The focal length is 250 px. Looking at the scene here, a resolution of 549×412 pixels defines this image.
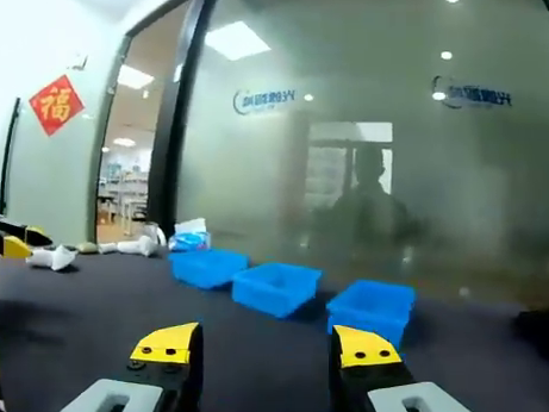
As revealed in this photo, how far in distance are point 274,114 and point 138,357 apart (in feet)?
2.521

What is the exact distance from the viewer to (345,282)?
2.053 ft

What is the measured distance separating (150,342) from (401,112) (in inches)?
26.93

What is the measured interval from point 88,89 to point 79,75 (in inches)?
5.69

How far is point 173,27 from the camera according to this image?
121.7cm

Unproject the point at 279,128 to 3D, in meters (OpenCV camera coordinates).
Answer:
(0.015, -0.239, 0.748)

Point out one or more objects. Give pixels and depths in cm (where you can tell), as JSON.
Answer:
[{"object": "red sign", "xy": [56, 105]}, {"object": "table", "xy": [66, 309], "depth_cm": 26.7}]

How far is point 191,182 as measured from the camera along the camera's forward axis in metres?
0.940

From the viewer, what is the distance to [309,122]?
27.50 inches

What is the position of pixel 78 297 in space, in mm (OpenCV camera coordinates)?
(-338, 157, 316)

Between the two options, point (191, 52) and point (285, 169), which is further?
point (191, 52)

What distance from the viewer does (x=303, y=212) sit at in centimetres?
70.5

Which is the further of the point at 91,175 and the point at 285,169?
the point at 91,175

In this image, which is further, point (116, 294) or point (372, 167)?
point (372, 167)

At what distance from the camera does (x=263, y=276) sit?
52.7 centimetres

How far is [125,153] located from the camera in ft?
4.755

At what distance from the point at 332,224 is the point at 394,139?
27.8cm

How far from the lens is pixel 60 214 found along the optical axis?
1.248 m
